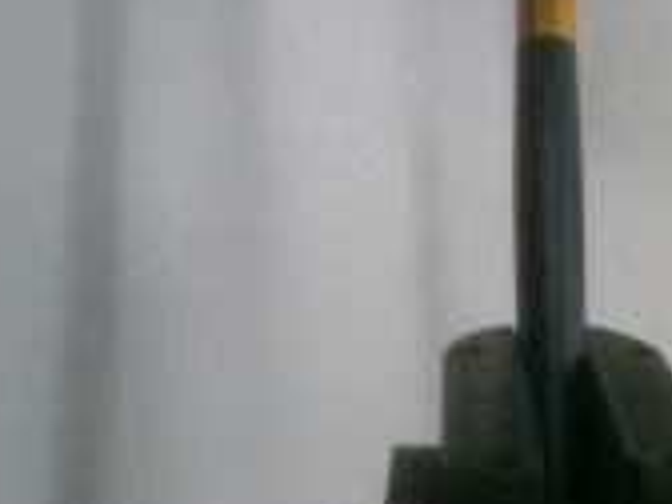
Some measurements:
Point (250,22) appears at a camera distance of 18.4 cm.
For point (50,342) versus point (458,38), closer to the camera is point (50,342).
Measured from the camera, point (126,30) is 16.8 cm away.
A string stretched from point (318,70) to point (250,22) would measure 1.7 cm.
Measured in 3D, the distance from point (458,38) to point (126,30) is 8.5 cm.
